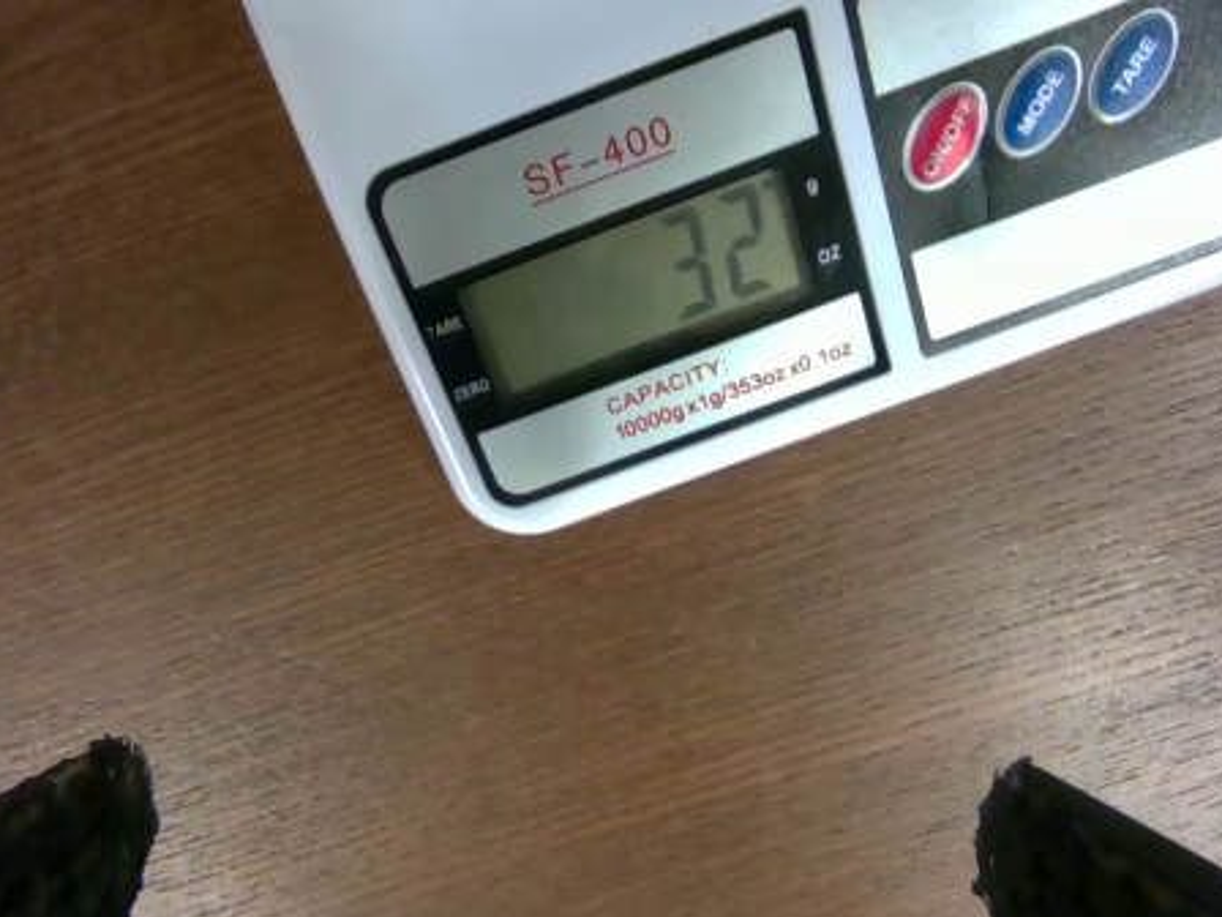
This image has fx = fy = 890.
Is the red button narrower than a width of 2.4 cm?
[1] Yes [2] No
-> [1] Yes
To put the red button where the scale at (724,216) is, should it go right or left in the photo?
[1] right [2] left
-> [2] left
